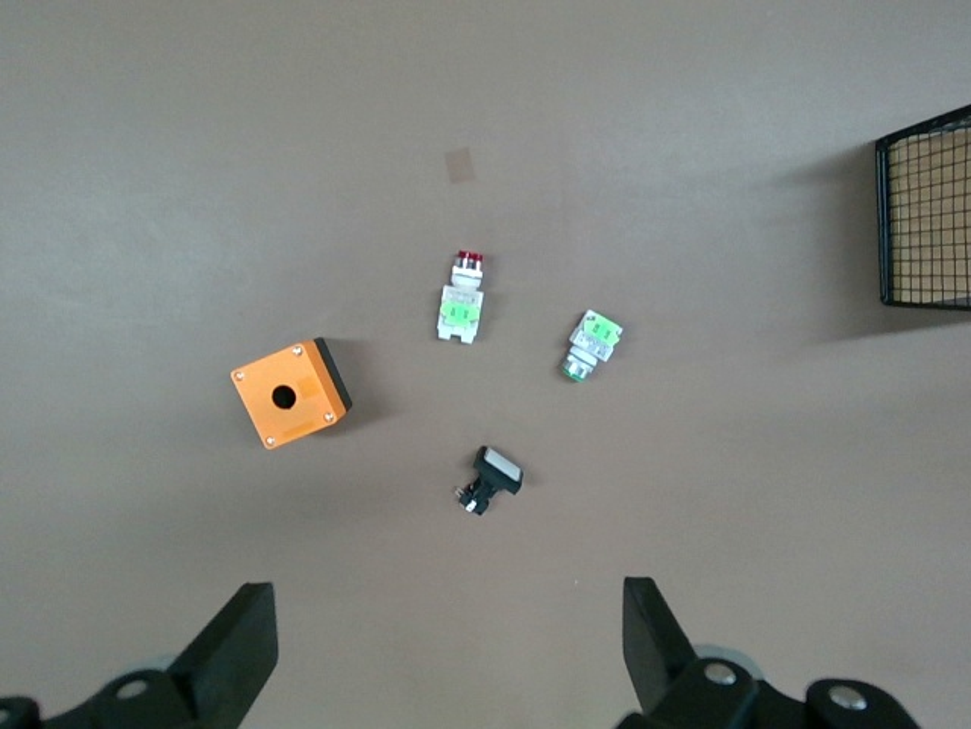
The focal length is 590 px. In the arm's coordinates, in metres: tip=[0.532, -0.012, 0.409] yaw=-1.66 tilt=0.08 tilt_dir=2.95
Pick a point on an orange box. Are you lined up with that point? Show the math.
Orange box: pixel (295, 395)
Spot straight below the gripper: (483, 363)
Error right in the image ≈ -0.169 m
Error up in the image ≈ -0.019 m
Image right, in the arm's axes = (cos(yaw), sin(yaw)) = (cos(-1.66), sin(-1.66)) = (-0.089, -0.996)
Image up, in the arm's axes = (-sin(yaw), cos(yaw)) = (0.996, -0.089)
Move = error right × image right + error up × image up = -0.169 × (-0.089, -0.996) + (-0.019) × (0.996, -0.089) = (-0.004, 0.170) m
New position = tip + move = (0.532, -0.012) + (-0.004, 0.170) = (0.528, 0.158) m
Distance to move = √((-0.004)² + 0.170²) = 0.170 m
Lined up (within 0.02 m)? 0.170 ≥ 0.02, so no
